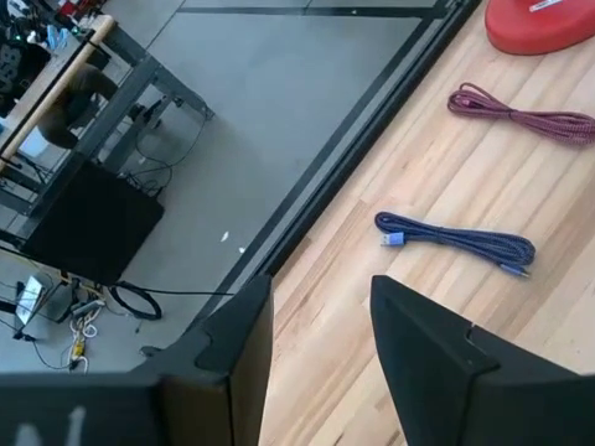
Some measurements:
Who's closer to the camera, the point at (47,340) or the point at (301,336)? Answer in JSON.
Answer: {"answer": "point at (301,336)"}
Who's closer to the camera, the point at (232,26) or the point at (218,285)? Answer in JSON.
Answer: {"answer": "point at (218,285)"}
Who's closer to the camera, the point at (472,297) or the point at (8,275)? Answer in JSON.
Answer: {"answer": "point at (472,297)"}
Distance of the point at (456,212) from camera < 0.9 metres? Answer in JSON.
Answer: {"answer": true}
